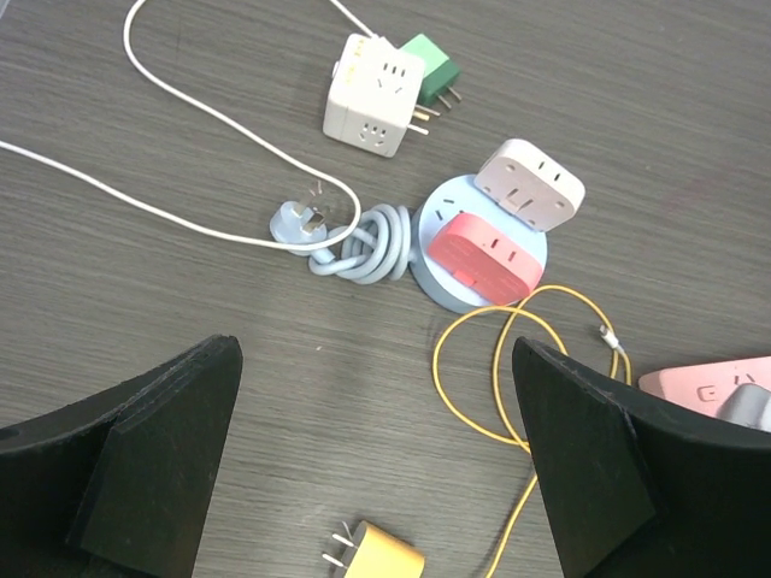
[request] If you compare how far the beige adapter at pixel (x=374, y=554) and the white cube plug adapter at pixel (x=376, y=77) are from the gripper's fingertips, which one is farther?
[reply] The white cube plug adapter
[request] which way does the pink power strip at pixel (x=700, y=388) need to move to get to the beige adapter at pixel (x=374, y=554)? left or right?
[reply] Left
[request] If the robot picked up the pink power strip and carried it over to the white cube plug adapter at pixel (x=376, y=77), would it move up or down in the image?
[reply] Up
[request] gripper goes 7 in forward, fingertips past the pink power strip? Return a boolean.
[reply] True
